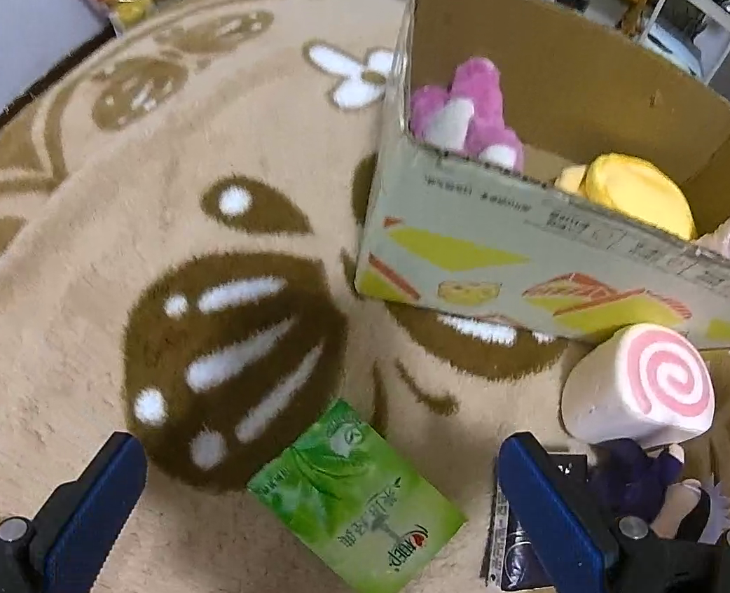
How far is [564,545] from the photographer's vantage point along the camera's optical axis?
69 mm

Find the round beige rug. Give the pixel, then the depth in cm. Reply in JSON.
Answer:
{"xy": [49, 277], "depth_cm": 19.2}

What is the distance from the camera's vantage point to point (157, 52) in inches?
12.23

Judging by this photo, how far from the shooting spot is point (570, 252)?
146 millimetres

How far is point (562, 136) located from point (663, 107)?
0.079 m

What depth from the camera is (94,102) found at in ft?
0.903

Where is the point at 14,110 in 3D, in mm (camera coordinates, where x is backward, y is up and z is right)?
(-748, 492, -868)

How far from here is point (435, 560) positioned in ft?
0.544

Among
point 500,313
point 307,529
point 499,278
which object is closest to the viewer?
point 307,529

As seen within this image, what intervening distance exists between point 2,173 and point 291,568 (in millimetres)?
337

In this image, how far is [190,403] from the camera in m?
0.180

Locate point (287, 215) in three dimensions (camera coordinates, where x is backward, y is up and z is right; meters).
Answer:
(-0.223, 0.043, -0.040)

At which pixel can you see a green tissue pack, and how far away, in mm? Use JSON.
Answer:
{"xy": [357, 501], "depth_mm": 149}

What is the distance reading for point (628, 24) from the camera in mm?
675

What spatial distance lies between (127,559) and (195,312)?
12.5cm

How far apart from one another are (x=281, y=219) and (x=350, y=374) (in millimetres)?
88

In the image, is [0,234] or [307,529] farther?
[0,234]

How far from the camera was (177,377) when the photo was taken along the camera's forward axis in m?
0.183

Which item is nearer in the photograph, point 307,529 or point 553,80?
point 307,529
